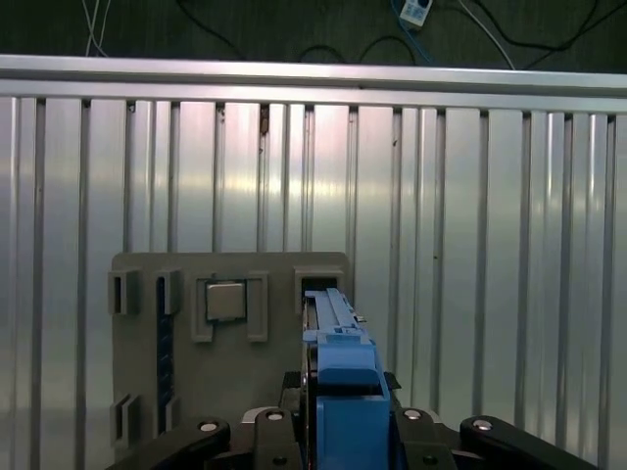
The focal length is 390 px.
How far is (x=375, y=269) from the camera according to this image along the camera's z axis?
0.352 m

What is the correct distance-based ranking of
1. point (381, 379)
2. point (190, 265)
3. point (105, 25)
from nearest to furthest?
point (381, 379)
point (190, 265)
point (105, 25)

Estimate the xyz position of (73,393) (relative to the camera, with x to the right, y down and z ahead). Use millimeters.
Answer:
(-213, 138, 345)

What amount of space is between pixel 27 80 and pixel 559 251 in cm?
50.9

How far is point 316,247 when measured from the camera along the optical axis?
13.78 inches

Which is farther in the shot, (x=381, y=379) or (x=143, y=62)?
(x=143, y=62)

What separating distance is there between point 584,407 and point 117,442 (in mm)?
416

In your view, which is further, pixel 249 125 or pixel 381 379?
pixel 249 125

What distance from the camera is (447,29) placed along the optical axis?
1.195 m

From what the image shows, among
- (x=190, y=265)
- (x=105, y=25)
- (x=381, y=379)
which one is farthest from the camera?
(x=105, y=25)

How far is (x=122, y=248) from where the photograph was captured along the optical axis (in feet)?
1.133

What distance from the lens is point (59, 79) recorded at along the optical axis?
347 mm

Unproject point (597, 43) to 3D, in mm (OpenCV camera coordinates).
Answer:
(908, -623, 1222)

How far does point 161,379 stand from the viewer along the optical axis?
0.322 meters

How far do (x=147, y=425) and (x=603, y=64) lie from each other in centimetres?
156.5

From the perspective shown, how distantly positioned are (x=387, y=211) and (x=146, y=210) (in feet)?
0.710

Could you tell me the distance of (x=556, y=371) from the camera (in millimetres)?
356

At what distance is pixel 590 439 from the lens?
0.357m

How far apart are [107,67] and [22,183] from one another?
5.08 inches

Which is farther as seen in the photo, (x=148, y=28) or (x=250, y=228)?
(x=148, y=28)

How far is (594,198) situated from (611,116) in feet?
0.261

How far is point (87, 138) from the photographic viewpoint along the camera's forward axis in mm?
348

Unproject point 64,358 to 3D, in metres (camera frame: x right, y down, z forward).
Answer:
(-0.221, 0.107, 0.345)
